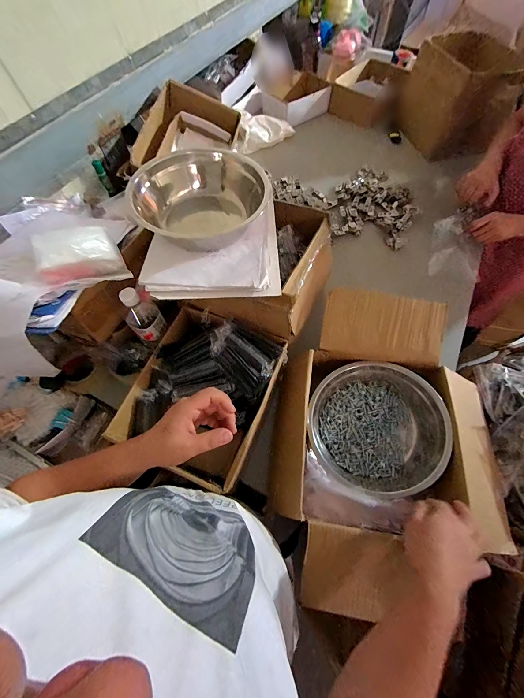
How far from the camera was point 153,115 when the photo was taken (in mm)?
733

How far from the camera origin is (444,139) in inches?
39.70

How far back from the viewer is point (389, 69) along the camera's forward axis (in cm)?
118.1

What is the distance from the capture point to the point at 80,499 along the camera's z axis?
29.1cm

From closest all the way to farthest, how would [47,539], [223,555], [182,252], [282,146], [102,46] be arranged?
1. [47,539]
2. [223,555]
3. [182,252]
4. [102,46]
5. [282,146]

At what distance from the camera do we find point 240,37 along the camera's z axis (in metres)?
0.904

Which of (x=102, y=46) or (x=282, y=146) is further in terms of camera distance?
(x=282, y=146)

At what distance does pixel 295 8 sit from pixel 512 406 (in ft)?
6.207

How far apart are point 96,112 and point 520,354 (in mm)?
1095

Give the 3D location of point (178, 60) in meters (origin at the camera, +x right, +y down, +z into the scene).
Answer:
(-0.230, -0.794, 0.775)

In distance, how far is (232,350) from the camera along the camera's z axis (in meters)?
0.575

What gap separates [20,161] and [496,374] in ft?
3.541

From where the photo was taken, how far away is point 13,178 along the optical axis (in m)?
0.564

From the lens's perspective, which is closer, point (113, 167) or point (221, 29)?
point (113, 167)

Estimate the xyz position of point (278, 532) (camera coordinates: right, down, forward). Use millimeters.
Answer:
(29, 320, 490)

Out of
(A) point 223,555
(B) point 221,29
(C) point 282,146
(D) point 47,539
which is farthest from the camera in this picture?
(C) point 282,146

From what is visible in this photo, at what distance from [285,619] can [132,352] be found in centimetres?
55.7

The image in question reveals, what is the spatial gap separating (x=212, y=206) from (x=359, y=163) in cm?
86.2

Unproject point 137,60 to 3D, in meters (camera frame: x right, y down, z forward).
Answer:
(-0.294, -0.685, 0.669)

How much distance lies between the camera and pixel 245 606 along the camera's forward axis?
253mm

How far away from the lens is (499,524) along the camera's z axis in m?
0.468

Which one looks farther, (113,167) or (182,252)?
(113,167)

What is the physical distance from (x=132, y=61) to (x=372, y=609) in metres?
1.163
